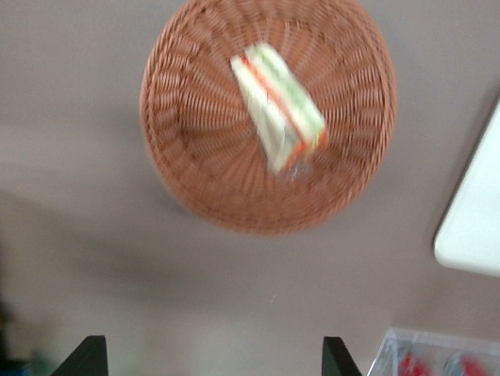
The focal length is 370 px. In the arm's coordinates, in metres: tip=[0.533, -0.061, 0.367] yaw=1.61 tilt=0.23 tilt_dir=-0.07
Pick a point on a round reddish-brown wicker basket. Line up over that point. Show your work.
Round reddish-brown wicker basket: pixel (206, 150)
Spot straight below the gripper: (241, 161)
Gap right in the image ~ -0.045 m
Gap up in the image ~ 0.015 m
Image right, in the arm's axes = (cos(yaw), sin(yaw)) = (cos(1.61), sin(1.61)) = (-0.039, 0.999)
Image up, in the arm's axes = (-sin(yaw), cos(yaw)) = (-0.999, -0.039)
Move = gap right * image right + gap up * image up = -0.045 * (-0.039, 0.999) + 0.015 * (-0.999, -0.039) = (-0.013, -0.046) m
New position = tip + move = (0.533, -0.061) + (-0.013, -0.046) = (0.520, -0.107) m
Length of the move = sqrt((-0.013)**2 + (-0.046)**2) = 0.048 m
Lined up before moving (within 0.02 m)? 0.048 >= 0.02, so no
